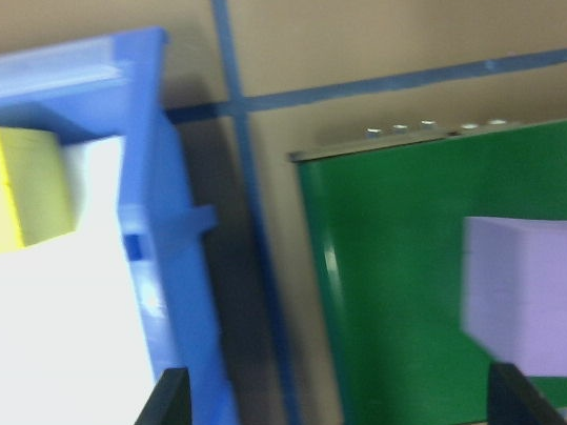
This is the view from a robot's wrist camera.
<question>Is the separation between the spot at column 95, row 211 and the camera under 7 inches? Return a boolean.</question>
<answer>false</answer>
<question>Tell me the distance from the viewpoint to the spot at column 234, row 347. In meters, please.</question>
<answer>0.336 meters</answer>
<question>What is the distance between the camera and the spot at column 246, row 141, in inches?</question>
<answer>12.7 inches</answer>
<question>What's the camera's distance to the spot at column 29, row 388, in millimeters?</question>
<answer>318 millimeters</answer>
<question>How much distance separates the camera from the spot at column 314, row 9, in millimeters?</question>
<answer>314 millimeters</answer>
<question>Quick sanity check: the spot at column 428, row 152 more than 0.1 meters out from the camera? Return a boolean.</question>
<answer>true</answer>
